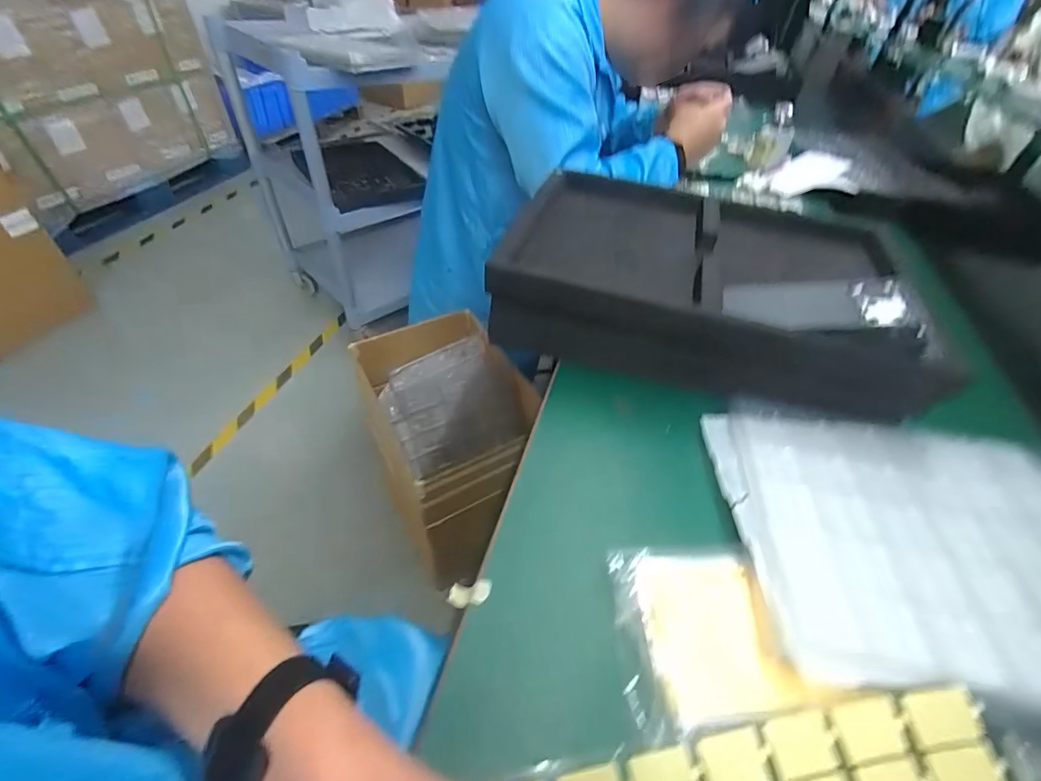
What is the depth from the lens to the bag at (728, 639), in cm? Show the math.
Edge pixels: (622, 693), (860, 693)
True span parallel to the image plane ≈ 16.0 cm
Span in the image = 860 − 622 = 238 px
Focal length ≈ 450 px
Distance from the camera = focal length × true span ÷ span in the image = 450 × 16.0 ÷ 238 = 30.3 cm
